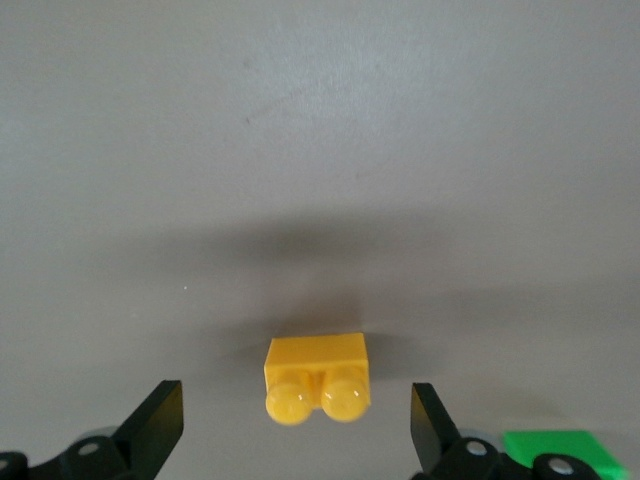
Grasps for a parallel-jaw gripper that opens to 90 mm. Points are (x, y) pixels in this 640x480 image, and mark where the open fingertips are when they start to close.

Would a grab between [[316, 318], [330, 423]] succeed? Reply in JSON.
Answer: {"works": true}

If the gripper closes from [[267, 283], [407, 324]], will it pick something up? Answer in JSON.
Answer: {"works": false, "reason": "misses"}

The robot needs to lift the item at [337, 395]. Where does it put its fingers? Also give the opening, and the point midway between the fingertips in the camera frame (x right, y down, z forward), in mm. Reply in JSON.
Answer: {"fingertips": [[248, 348], [383, 386]], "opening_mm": 87, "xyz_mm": [-4, 77, 240]}

